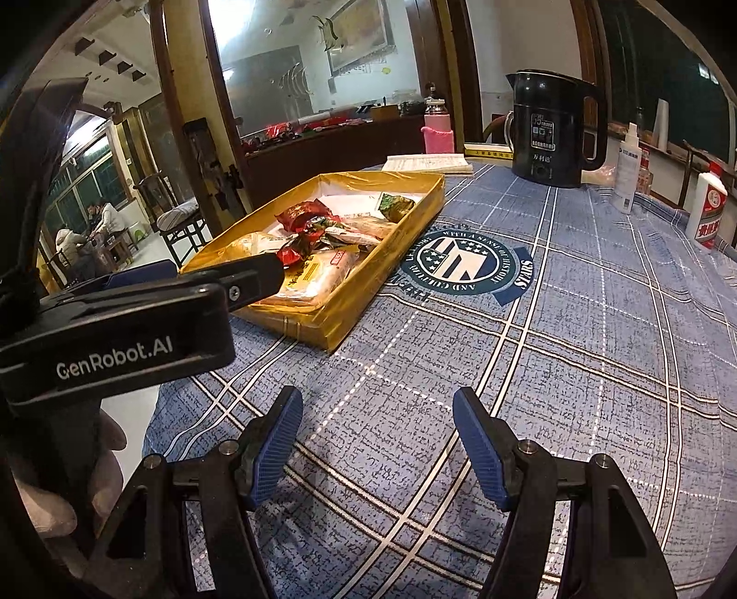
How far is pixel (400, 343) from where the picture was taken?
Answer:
about 205 mm
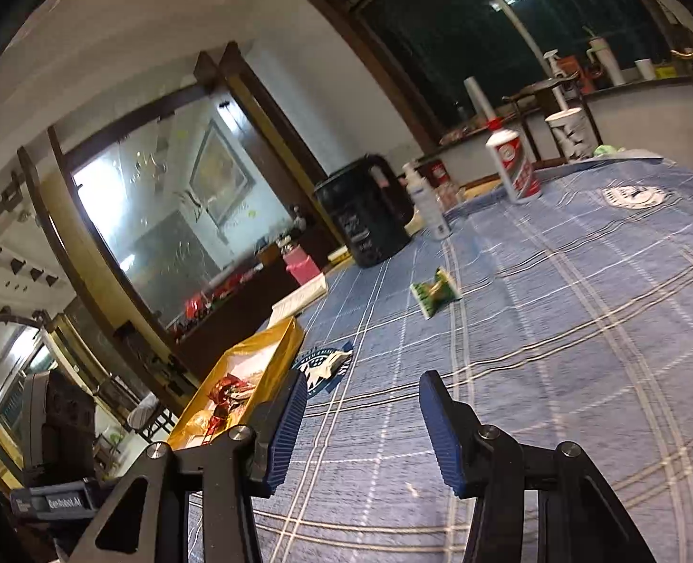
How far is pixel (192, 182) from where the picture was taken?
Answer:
about 1646 mm
